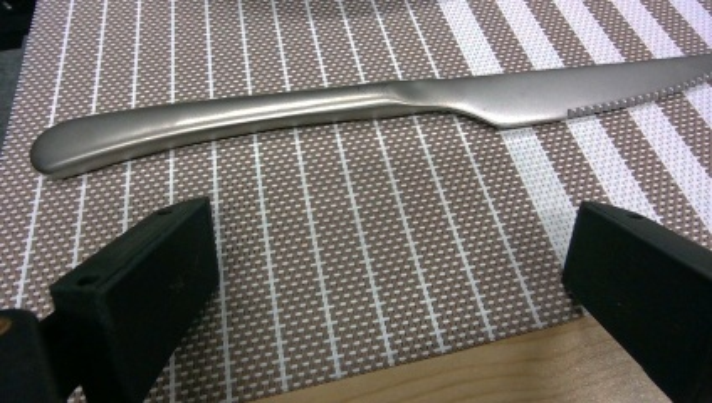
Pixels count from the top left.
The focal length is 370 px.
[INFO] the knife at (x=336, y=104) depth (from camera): 11 cm
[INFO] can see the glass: no
